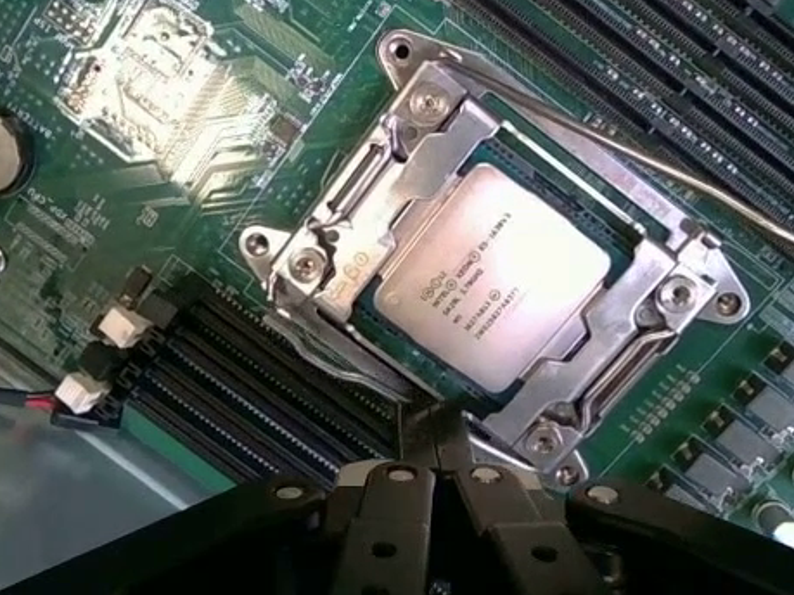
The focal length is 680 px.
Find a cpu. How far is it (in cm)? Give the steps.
Pixel: (486, 279)
Opposite edges: (428, 351), (551, 208)
Size in pixels = √((551 - 428)² + (351 - 208)²) = 189 px
Real size ≈ 4.2 cm
Distance from the camera = focal length × real size / size in pixels = 680 × 4.2 / 189 = 15.1 cm
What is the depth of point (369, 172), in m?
0.150
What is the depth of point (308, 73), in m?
0.154
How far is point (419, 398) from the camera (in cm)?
16.4
